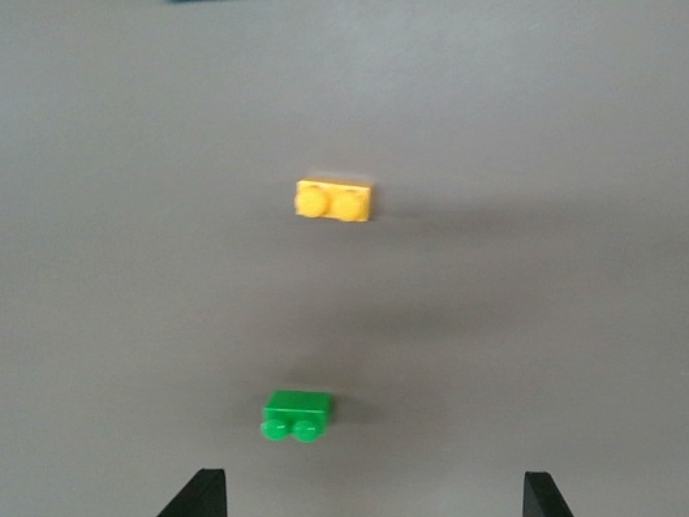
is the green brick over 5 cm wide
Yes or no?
yes
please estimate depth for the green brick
52.4 cm
